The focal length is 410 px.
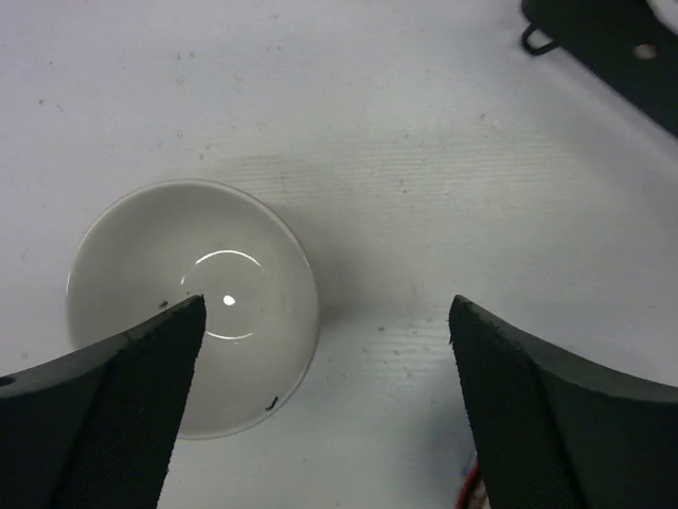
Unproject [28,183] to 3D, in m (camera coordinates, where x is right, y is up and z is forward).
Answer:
(-0.189, 0.044, 0.243)

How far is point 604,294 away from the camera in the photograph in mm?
233

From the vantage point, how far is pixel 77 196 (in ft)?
0.793

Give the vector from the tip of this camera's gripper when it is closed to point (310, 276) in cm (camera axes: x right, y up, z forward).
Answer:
(-0.7, 1.6, 3.2)

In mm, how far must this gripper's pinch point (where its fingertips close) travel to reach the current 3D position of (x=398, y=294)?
97

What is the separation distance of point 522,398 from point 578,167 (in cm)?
18.5

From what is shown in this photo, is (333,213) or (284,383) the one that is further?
(333,213)

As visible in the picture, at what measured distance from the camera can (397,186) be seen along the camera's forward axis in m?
0.234

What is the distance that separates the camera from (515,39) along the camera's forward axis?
22.7 centimetres

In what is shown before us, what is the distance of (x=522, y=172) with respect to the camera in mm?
231

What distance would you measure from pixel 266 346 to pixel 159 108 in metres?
0.151

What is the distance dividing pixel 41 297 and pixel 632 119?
35.7 cm

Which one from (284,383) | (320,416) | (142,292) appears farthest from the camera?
(320,416)

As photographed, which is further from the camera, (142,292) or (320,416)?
(320,416)

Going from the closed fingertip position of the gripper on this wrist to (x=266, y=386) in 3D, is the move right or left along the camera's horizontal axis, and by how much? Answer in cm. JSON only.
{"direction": "left", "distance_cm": 3.2}

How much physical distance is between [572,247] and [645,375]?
8.6 cm

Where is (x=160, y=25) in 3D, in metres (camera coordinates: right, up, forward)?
(-0.107, 0.133, 0.235)

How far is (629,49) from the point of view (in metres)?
0.178

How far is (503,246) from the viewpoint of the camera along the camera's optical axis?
0.765 feet

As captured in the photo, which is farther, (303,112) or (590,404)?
(303,112)

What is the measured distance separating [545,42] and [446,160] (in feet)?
0.272

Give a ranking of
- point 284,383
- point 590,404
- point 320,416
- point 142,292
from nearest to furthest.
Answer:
point 590,404
point 284,383
point 142,292
point 320,416

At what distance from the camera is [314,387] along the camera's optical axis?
24.2 cm

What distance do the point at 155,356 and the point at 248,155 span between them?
15.2 cm

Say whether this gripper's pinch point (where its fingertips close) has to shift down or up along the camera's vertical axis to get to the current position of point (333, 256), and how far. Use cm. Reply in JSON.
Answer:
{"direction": "up", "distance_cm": 2.5}

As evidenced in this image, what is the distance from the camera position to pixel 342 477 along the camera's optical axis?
244 mm

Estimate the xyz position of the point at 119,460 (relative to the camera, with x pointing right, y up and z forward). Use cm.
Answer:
(-5.2, -4.6, 9.3)
